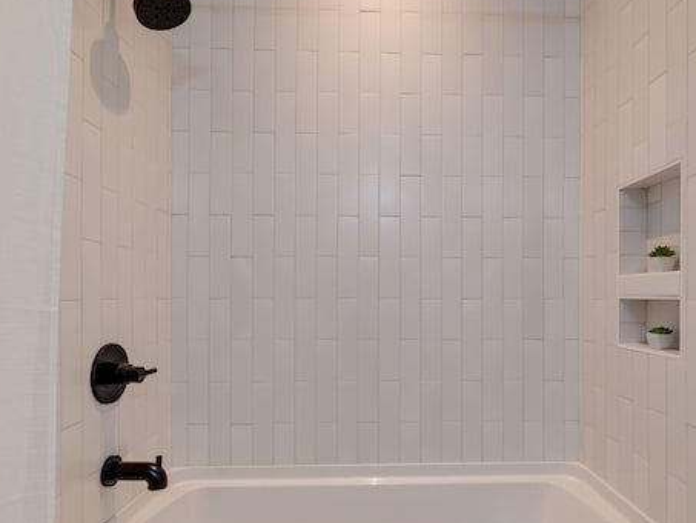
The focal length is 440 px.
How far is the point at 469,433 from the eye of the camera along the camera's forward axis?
1.37 metres

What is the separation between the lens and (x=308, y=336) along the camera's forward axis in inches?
55.3

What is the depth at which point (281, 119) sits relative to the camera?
145 cm

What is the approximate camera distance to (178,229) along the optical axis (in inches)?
56.3

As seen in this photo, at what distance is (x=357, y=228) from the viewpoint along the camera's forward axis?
142 centimetres

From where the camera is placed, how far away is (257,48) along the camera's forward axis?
1464 millimetres

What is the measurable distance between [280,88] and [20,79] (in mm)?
949

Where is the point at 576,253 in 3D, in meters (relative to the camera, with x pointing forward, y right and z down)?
(1.41, 0.76, -0.03)

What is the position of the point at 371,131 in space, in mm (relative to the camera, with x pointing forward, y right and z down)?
(1444, 78, -416)

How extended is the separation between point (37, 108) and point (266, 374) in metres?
0.98

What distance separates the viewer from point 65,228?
90 cm

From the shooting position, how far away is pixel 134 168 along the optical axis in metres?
1.21

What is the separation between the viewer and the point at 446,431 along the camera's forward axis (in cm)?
137

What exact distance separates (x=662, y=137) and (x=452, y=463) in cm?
108

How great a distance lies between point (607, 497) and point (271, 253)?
1.23 m

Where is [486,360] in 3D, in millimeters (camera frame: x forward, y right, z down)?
(1391, 456, 327)

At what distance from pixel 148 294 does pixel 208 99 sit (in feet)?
2.13

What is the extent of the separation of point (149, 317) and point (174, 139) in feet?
1.90
